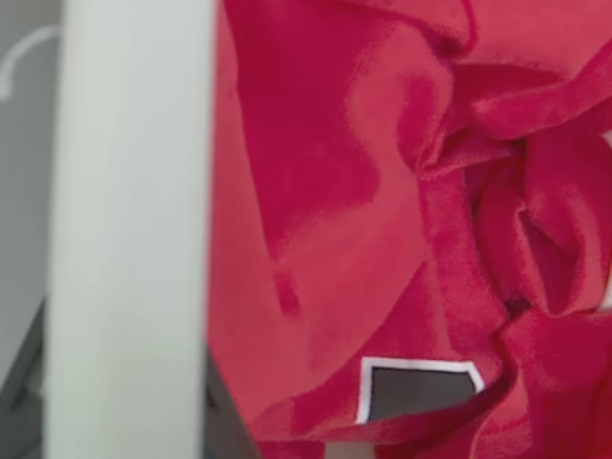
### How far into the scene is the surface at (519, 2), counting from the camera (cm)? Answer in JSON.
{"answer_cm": 15.9}

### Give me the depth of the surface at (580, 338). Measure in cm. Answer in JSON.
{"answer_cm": 21.9}

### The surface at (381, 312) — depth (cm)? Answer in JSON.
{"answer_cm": 17.8}

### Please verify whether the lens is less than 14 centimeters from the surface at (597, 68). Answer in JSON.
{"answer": false}

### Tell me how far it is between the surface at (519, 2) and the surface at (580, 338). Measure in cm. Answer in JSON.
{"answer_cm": 9.9}

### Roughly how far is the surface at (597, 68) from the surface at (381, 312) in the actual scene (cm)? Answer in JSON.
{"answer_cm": 7.2}

